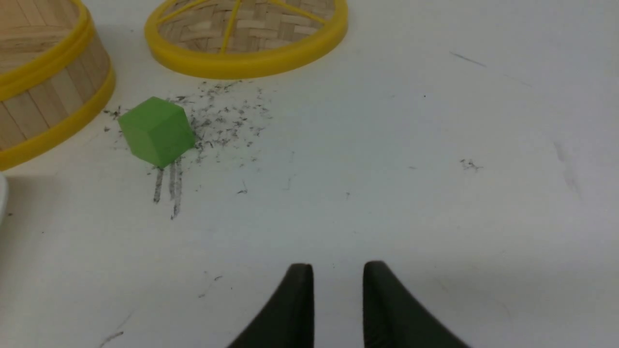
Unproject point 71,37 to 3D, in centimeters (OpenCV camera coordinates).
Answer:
(-19.7, -11.5, 35.1)

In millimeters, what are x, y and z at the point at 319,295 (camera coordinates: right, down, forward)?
(0, 63, 243)

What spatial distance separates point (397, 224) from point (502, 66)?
225mm

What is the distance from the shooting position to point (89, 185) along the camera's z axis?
32.0 cm

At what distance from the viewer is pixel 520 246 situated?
0.260 meters

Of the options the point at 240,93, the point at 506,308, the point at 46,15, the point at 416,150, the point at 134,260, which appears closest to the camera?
the point at 506,308

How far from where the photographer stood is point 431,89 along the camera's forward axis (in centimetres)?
38.9

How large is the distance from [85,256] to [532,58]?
410 millimetres

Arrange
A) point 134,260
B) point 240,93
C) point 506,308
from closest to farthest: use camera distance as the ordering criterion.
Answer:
point 506,308, point 134,260, point 240,93

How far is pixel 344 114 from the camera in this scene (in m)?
0.368

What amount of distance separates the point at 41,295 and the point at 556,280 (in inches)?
11.42

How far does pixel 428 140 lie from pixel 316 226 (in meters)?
0.119

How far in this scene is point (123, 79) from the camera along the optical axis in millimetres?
431

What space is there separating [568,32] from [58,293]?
0.503 meters

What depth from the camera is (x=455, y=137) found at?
33.8cm

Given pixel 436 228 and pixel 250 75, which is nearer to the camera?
pixel 436 228

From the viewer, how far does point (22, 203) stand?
30.9cm

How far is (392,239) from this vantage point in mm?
269

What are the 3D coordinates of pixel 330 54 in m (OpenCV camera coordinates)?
(0.011, -0.130, 0.446)

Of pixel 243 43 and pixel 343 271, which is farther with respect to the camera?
pixel 243 43

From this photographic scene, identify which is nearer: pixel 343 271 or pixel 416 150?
pixel 343 271

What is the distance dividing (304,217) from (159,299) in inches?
3.89

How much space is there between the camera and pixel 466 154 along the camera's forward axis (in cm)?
32.3
